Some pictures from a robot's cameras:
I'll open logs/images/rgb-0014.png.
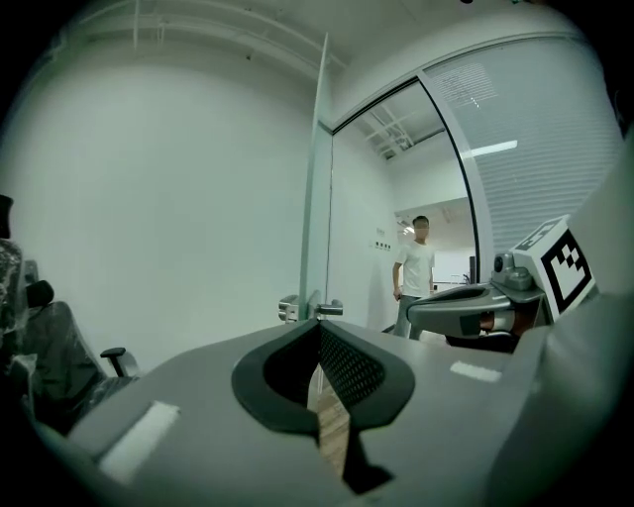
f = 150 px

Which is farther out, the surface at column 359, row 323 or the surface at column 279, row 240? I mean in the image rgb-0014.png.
The surface at column 359, row 323 is the farther one.
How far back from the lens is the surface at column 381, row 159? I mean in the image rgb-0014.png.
Maybe 2.28 m.
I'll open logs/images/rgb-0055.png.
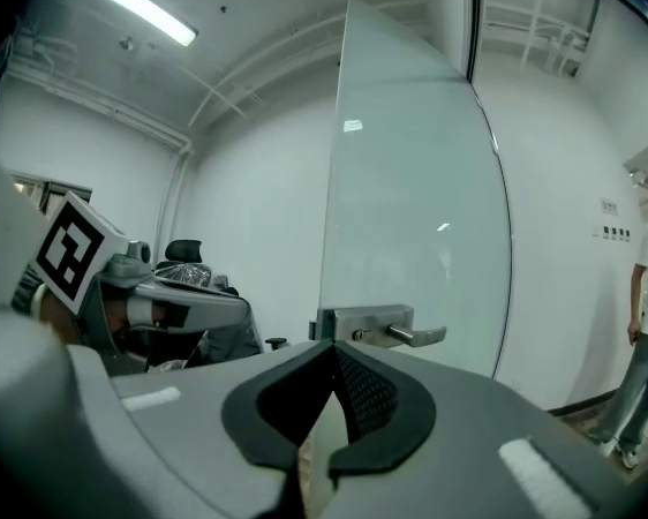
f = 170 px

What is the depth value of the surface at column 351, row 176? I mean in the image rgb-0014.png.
That's 1.64 m.
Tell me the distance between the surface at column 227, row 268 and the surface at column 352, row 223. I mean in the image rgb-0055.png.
~1.55 m
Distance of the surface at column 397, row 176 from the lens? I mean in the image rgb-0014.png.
The camera is 2.32 m from the surface at column 397, row 176.
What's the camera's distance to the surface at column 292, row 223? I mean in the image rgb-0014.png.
Its depth is about 1.08 m.
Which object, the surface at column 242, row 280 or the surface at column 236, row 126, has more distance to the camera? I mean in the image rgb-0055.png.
The surface at column 236, row 126 is more distant.
